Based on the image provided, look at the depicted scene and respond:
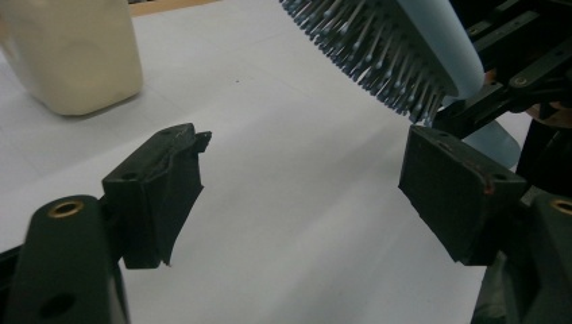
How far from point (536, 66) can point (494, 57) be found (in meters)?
0.035

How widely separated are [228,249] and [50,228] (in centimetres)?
13.2

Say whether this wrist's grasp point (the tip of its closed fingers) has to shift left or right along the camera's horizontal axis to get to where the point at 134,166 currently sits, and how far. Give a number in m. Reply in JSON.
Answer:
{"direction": "left", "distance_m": 0.045}

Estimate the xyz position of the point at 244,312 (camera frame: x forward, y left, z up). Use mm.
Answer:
(162, 23, -84)

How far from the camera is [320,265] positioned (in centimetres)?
18.9

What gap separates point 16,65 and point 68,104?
47mm

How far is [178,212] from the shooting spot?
91 millimetres

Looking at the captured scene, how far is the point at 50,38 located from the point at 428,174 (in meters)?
0.248

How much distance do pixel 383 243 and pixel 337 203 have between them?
44 mm

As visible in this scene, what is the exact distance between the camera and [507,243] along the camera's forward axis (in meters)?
0.072

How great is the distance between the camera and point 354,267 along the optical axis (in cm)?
19.1

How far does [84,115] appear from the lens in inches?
10.07

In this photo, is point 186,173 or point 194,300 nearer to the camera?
point 186,173

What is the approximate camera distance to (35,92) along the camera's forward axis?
0.786 feet

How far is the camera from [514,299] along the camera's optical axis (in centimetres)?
6.6

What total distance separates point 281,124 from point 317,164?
0.059 metres

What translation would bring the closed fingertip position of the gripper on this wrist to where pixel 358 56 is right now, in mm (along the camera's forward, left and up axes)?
(16, -26, 40)

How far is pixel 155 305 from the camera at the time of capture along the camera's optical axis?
15.8 cm

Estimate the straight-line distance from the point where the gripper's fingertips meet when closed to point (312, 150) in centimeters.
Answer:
16.2

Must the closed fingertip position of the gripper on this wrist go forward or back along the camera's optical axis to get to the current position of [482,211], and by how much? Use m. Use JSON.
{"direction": "back", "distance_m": 0.035}

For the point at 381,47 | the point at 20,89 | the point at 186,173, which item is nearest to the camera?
the point at 186,173

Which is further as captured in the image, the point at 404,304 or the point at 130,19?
the point at 130,19

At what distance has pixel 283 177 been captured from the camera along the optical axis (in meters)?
0.239

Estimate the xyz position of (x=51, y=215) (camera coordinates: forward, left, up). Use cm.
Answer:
(6.7, 5.4, -1.2)

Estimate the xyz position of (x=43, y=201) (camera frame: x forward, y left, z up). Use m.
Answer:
(0.191, 0.160, -0.026)

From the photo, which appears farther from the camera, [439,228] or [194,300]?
[194,300]

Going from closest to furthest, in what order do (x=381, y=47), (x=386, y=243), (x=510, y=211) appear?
(x=510, y=211) < (x=381, y=47) < (x=386, y=243)
